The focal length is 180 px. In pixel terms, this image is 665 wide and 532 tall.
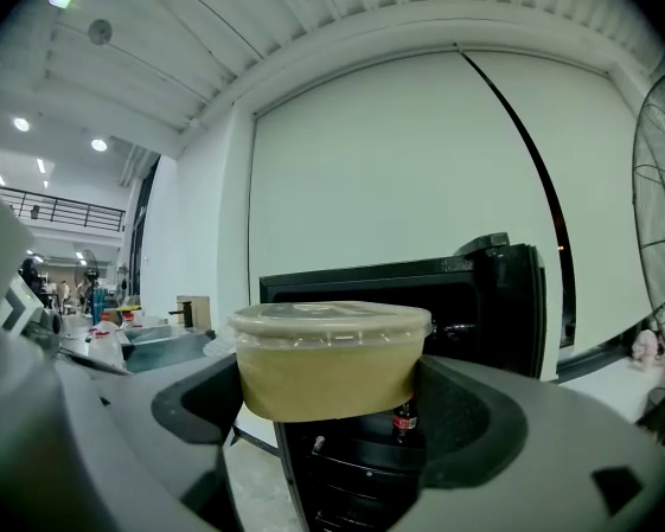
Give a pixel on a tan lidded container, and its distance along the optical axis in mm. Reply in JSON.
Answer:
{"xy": [330, 359], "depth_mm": 58}

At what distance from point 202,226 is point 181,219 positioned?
1.525 feet

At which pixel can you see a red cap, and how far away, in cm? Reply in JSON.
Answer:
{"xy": [405, 421], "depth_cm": 32.0}

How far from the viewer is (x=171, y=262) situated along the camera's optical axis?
1.321m

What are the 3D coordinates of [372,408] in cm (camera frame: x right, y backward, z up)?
(1.7, -6.1, -5.9)

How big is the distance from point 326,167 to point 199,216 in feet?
3.256

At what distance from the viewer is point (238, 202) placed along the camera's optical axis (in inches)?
45.23

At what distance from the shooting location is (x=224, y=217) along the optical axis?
1.045 meters

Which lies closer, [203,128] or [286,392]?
[286,392]

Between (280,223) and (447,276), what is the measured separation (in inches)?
40.23

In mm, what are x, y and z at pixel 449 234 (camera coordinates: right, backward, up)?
(504, -692, 139)

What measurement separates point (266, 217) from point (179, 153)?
188.4cm

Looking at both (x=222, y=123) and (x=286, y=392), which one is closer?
(x=286, y=392)

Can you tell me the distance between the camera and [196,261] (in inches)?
43.03

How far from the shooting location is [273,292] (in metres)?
0.309

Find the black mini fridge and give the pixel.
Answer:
(510,311)

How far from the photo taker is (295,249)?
1.005 meters

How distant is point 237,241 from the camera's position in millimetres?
1122

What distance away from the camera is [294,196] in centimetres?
103.8

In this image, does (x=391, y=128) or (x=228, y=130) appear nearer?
(x=391, y=128)
